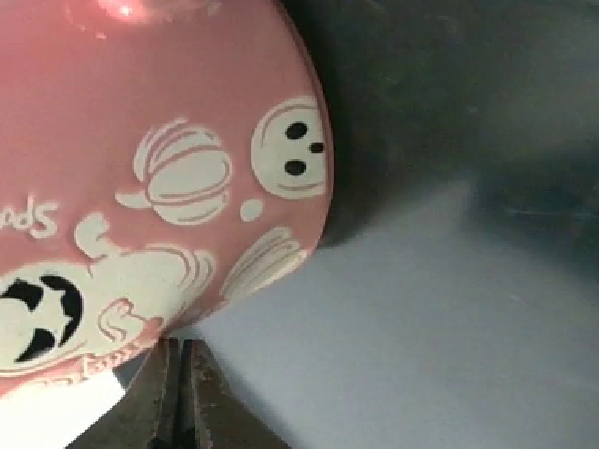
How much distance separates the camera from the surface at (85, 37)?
114mm
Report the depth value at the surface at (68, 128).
110mm
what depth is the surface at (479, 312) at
132mm
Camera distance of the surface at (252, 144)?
130mm
